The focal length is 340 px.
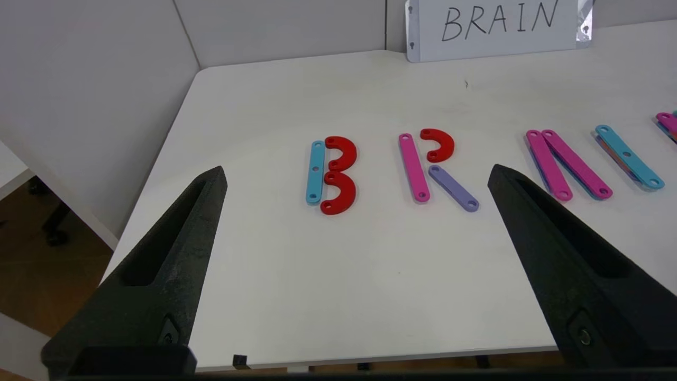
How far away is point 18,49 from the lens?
376mm

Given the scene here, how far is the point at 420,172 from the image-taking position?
1.485 feet

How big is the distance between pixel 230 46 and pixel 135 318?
0.737m

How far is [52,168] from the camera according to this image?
416mm

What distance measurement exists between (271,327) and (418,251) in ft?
0.591

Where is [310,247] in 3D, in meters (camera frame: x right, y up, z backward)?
(-0.030, -0.071, -0.409)

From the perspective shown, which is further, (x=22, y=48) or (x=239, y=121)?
(x=239, y=121)

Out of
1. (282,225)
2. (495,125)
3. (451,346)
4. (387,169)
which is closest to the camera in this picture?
(451,346)

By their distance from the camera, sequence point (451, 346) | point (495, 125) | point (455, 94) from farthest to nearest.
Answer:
point (455, 94) > point (495, 125) > point (451, 346)

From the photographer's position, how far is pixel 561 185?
0.414 meters

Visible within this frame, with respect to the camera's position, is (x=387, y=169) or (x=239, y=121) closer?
(x=387, y=169)

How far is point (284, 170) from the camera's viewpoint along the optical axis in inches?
19.73

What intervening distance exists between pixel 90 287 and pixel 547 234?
158.2 cm

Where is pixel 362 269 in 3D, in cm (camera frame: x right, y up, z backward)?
(3.0, -9.2, -38.3)

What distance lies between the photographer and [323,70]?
677mm

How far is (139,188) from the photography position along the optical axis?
0.563 metres

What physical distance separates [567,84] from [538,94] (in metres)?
0.058

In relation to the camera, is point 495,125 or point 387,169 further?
point 495,125

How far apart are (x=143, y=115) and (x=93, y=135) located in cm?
10.9

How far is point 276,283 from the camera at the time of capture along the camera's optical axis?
382 mm

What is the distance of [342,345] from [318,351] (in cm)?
2.4

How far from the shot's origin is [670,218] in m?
0.379

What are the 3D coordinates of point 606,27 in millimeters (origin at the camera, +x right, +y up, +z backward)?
(537, 316, -667)
